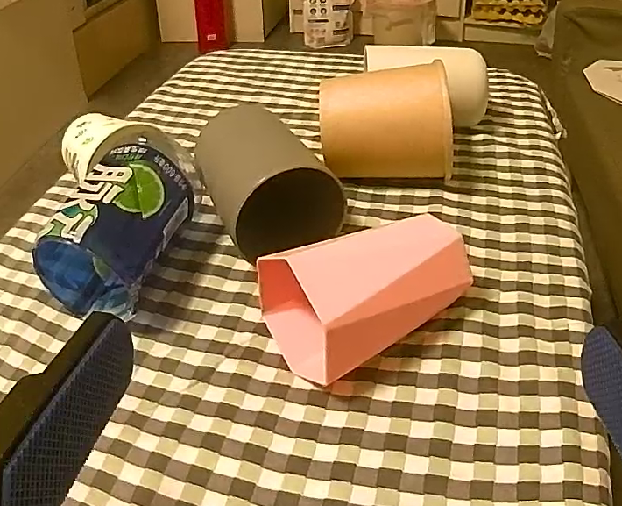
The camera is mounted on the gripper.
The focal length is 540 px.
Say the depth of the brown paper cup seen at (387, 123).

About 13.7 inches

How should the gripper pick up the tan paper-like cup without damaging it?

Grip it gently around its sides so that it doesn't get crushed.

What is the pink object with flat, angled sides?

A faceted cup or container

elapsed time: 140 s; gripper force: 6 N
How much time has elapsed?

The elapsed time is 140 s.

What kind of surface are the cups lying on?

A checkered tablecloth

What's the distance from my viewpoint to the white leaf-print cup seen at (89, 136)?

About 13.5 inches

